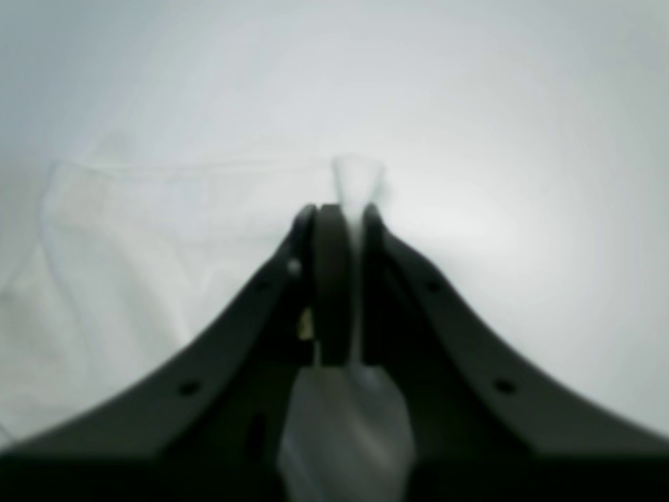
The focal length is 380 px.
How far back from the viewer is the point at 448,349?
0.212 feet

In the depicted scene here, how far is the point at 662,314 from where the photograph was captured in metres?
0.119

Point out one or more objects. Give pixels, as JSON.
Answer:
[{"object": "T-shirt", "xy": [146, 280]}]

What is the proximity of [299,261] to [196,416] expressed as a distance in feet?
0.167

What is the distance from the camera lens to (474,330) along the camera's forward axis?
2.75 inches

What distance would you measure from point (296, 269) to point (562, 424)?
0.209 ft

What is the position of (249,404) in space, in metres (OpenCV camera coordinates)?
(-0.015, 0.027, 0.068)

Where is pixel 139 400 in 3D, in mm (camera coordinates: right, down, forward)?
(-27, 21, 55)

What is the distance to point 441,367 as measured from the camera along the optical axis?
6.8 cm

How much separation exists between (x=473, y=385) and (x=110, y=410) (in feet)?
0.169

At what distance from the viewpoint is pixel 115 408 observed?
5.3cm

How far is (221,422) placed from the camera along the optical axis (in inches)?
2.22

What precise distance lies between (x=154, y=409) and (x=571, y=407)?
0.189 feet

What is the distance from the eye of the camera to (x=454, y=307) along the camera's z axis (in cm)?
7.7

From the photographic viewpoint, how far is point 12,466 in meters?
0.038
